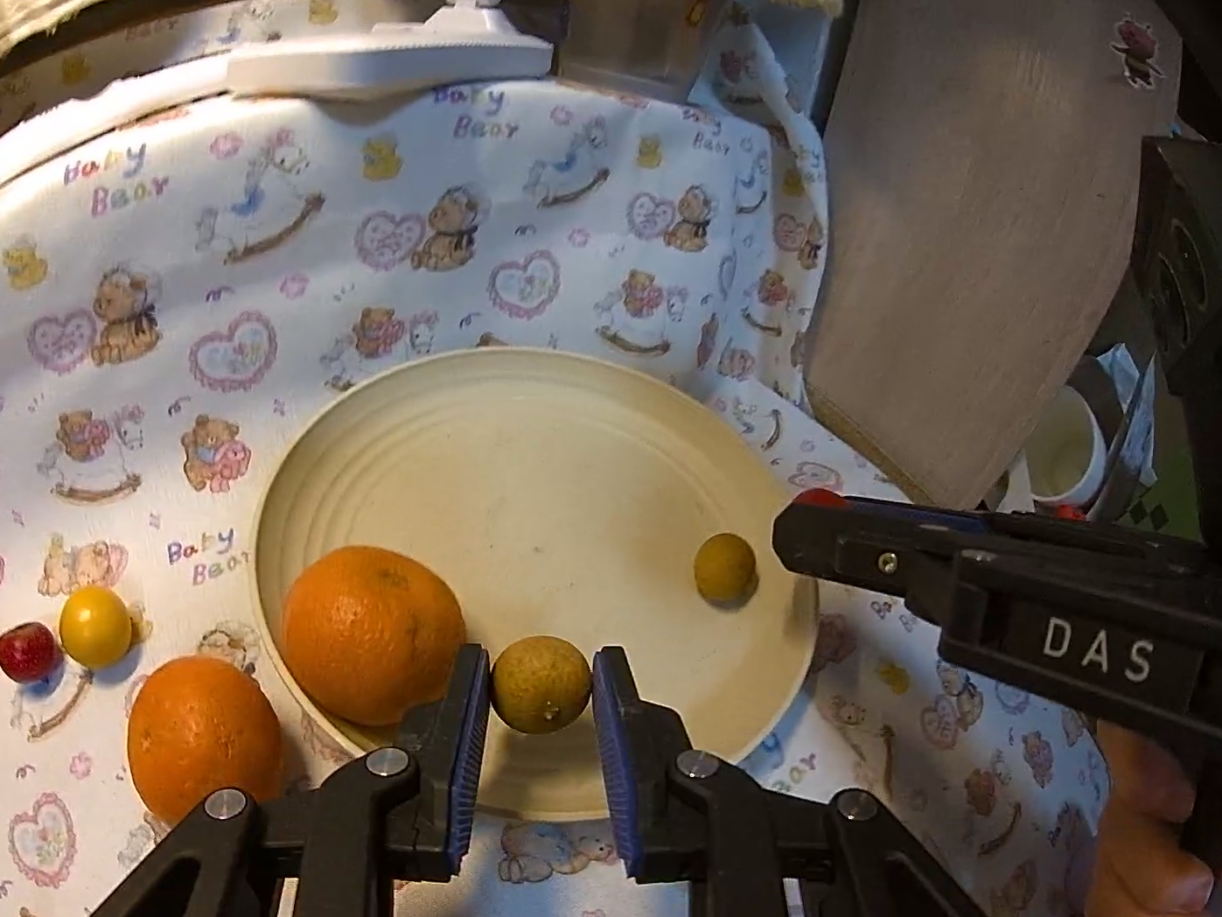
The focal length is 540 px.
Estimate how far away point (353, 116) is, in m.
0.135
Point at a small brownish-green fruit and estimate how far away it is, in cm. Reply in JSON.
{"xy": [541, 682], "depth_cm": 11.1}
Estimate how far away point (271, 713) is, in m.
0.121
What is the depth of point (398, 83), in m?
0.126
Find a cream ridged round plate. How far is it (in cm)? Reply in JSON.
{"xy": [555, 481], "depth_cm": 21.2}
